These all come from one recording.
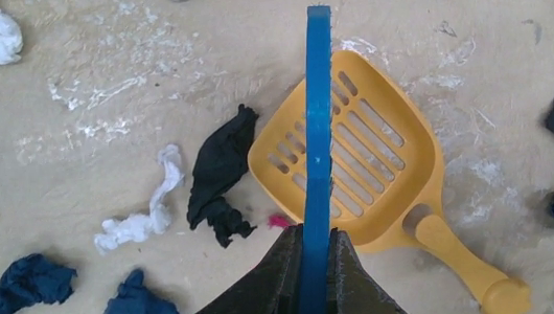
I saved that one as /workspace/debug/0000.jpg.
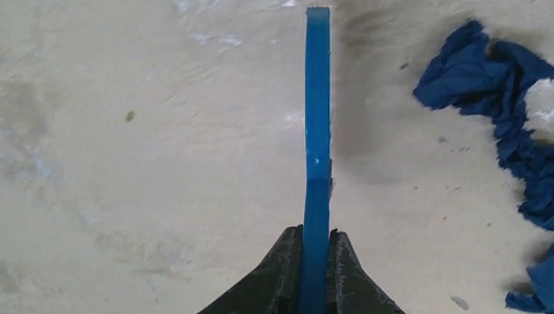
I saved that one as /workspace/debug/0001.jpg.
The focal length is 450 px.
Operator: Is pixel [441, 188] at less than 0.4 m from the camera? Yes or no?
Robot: Yes
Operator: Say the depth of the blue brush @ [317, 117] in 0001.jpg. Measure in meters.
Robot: 0.140
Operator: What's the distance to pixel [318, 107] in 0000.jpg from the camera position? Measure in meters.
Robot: 0.152
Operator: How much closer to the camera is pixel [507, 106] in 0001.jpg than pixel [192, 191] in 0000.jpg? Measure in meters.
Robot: 0.098
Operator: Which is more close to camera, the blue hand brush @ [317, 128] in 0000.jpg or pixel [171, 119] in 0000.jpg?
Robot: blue hand brush @ [317, 128] in 0000.jpg
